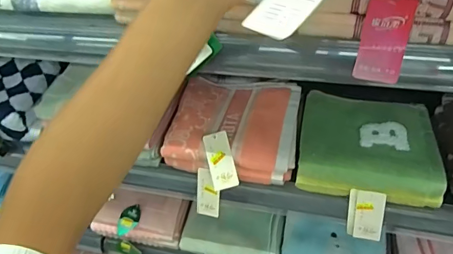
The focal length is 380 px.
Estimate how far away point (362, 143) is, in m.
0.532
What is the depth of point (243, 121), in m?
0.574
